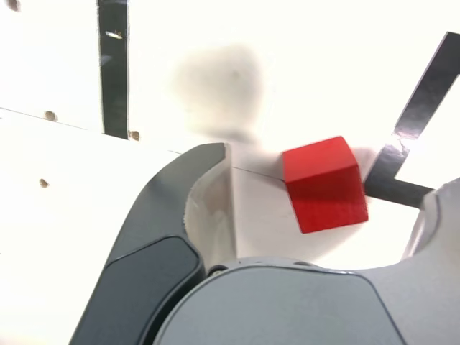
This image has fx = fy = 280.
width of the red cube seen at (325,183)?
1.6 in.

